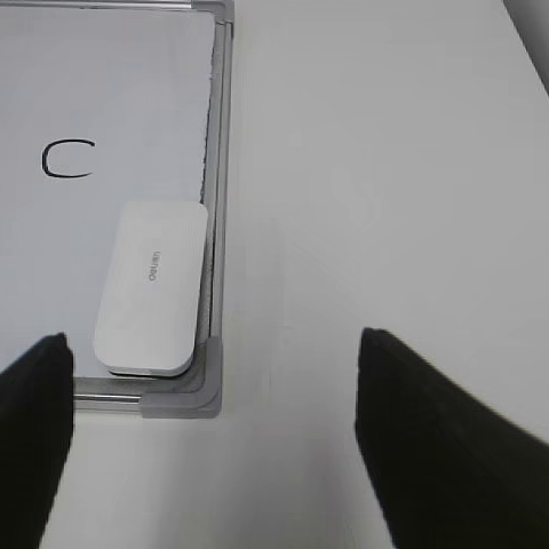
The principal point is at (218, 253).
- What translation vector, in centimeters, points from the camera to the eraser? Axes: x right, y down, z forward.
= -4.2, 2.1, 35.3
